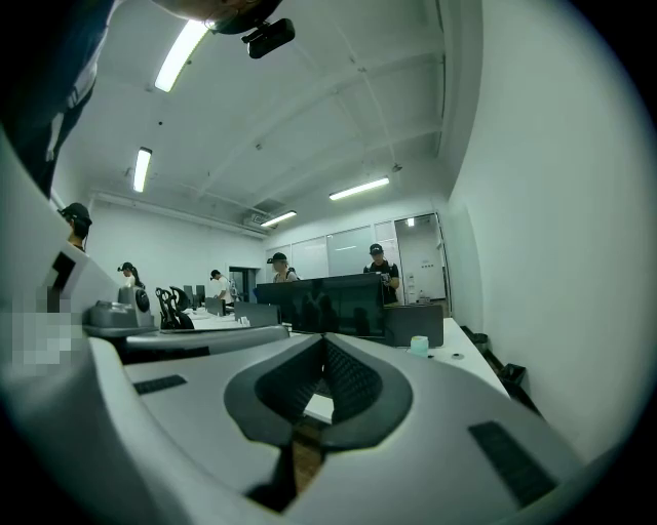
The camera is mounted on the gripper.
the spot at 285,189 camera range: 366 cm
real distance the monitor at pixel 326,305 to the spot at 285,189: 361 cm
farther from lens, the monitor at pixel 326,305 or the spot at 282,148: The spot at 282,148
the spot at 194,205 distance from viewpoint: 328 cm
